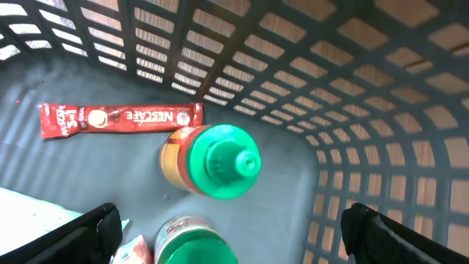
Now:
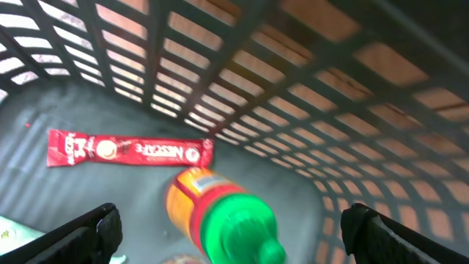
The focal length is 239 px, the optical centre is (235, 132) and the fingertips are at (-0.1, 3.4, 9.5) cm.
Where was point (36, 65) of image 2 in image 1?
[16, 38]
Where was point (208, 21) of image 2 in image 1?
out of view
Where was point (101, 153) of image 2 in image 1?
[93, 122]
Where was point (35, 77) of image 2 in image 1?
[17, 51]
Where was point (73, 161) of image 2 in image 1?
[66, 132]
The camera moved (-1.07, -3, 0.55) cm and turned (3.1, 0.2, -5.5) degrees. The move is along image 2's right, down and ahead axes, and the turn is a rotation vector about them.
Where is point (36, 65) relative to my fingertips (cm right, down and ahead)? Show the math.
Same point in image 1: (16, 38)
Lens distortion: small
Corrected for the turn = (16, 38) rotated by (-3.1, -0.2, 5.5) degrees = (28, 32)
Parallax in y = 32 - 65 = -33 px
Pixels from centre = 32 - 132 = -100 px
Depth = (focal length * move down - pixels from centre * move ahead) / parallax = (239 * (-3) - (-100) * 0.55) / (-33) = (-717 - (-55)) / (-33) = -662 / (-33) = 20.1 cm
Right of the camera ~ -17.0 cm
Down from the camera ~ -5.7 cm
Offset = (right, down, depth) - fingertips = (-17.0, -5.7, 20.1) - (-0.1, 3.4, 9.5) = (-16.9, -9.1, 10.6) cm
Is that point where the fingertips would close? no
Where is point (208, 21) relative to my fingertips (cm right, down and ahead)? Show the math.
Same point in image 1: out of view, so can't triangulate
Depth ~ 10.5 cm
Right of the camera = (x - centre x) * depth / focal length = (208 - 235) * 10.5 / 239 = -1.2 cm
Down from the camera = (y - centre y) * depth / focal length = (21 - 132) * 10.5 / 239 = -4.9 cm
Offset = (right, down, depth) - fingertips = (-1.2, -4.9, 10.5) - (-0.1, 3.4, 9.5) = (-1.1, -8.3, 1.0) cm
Is that point where the fingertips would close? no
